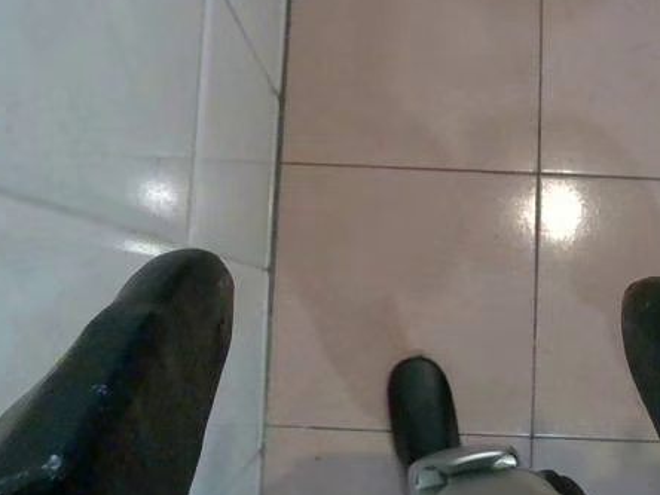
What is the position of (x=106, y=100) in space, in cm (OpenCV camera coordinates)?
(-10.0, -6.6, 28.2)

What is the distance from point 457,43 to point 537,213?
0.690 feet

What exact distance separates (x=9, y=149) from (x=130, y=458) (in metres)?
0.185

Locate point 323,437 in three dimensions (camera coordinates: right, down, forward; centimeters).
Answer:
(-0.7, 20.8, 66.2)

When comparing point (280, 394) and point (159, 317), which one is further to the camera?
point (280, 394)

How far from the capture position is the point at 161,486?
2.98 inches

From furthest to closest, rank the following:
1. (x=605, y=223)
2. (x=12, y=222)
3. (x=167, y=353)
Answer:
(x=605, y=223) > (x=12, y=222) > (x=167, y=353)

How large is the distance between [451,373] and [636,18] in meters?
0.451

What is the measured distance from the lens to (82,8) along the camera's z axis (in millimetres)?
260

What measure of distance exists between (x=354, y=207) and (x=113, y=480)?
0.607m

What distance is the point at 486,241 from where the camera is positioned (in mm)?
649

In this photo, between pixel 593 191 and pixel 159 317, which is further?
pixel 593 191

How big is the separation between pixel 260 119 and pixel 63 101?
0.363 m

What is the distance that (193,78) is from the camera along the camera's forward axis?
1.339 ft

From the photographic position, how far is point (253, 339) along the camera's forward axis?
0.629 meters

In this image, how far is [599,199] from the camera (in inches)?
25.19

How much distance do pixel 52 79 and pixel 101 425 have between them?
0.702 ft

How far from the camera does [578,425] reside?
24.58 inches

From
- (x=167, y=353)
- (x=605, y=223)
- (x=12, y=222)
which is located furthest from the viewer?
(x=605, y=223)

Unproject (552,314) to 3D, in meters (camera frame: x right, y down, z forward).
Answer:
(0.242, 0.073, 0.639)

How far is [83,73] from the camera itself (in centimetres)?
26.3

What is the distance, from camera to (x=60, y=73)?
24.6 cm

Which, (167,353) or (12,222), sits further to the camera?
(12,222)
